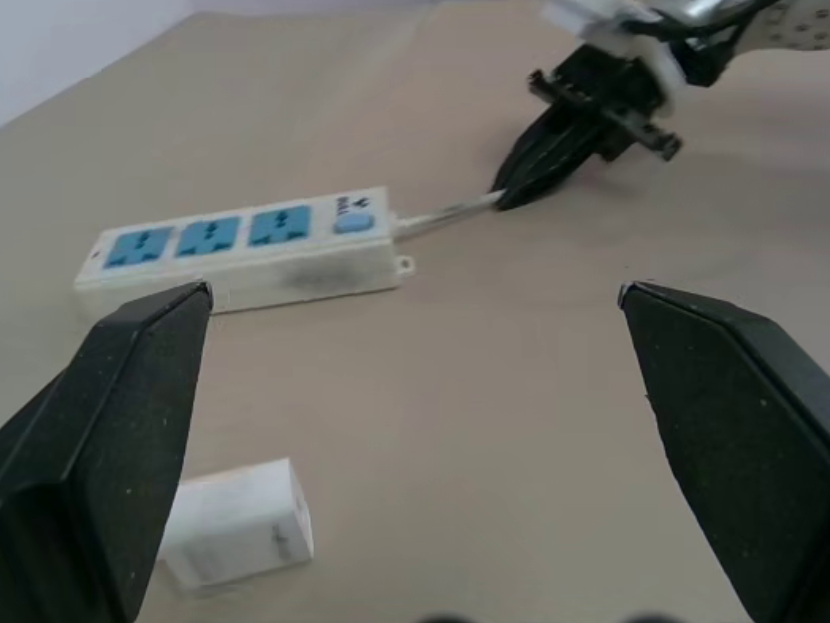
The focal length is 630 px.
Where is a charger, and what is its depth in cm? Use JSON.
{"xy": [238, 525], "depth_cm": 19.4}
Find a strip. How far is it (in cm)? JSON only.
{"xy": [238, 248], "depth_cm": 32.6}
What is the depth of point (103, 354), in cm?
7.2
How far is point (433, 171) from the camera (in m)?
0.41
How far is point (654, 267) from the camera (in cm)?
30.2
